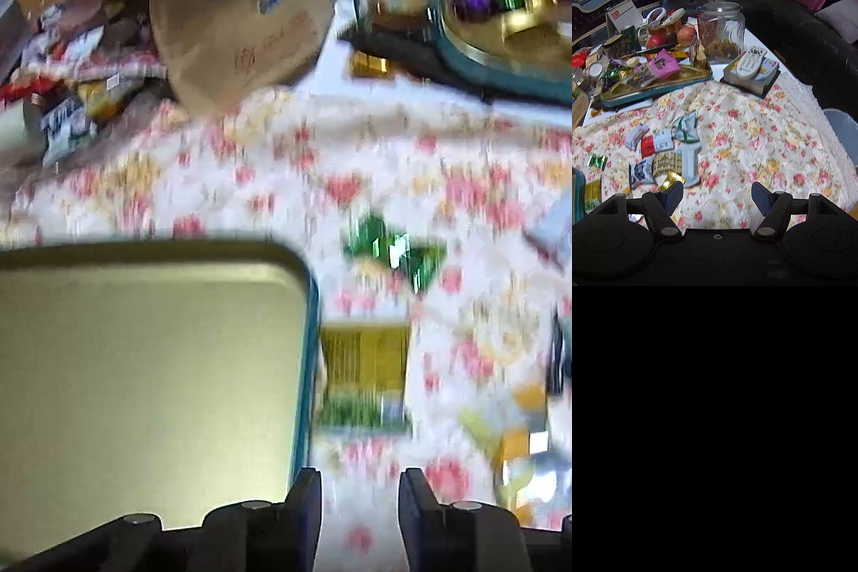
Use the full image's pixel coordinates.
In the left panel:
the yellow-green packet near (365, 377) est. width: 1.7 inches
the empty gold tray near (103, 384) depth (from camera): 12.1 inches
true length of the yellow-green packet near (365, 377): 2.4 inches
